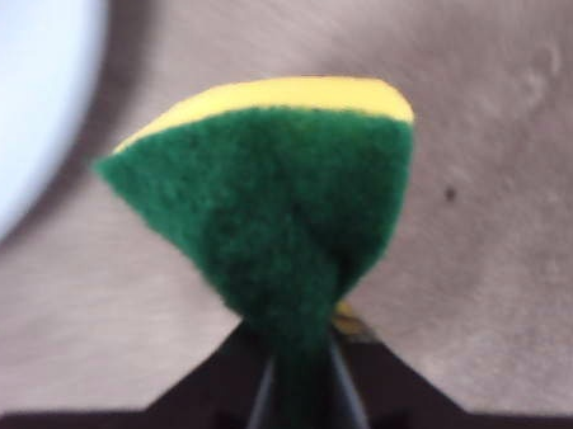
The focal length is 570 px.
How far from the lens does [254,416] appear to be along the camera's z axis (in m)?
0.081

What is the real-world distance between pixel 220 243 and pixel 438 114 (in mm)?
117

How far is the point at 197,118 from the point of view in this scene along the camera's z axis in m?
0.108

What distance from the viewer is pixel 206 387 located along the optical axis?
0.087m

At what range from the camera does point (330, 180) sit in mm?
105

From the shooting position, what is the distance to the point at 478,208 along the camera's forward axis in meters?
0.192

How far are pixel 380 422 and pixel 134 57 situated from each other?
0.518ft

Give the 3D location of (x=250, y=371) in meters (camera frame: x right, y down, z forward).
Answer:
(-0.006, 0.025, 0.092)

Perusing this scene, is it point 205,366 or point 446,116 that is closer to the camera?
point 205,366

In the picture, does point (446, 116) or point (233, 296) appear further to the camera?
point (446, 116)

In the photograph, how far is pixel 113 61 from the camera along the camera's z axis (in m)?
0.193

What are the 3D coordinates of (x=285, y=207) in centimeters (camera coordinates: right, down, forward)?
(0.0, -0.1, 10.3)

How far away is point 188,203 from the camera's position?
103 mm

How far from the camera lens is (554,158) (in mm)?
192

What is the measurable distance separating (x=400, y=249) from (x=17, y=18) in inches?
5.74

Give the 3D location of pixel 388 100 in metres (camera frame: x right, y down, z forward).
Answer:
(0.021, -0.023, 0.115)

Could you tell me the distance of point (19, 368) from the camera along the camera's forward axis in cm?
19.4

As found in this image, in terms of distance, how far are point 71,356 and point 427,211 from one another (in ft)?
0.419

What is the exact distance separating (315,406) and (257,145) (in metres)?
0.048

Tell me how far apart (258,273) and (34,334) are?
124 mm

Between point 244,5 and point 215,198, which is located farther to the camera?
point 244,5
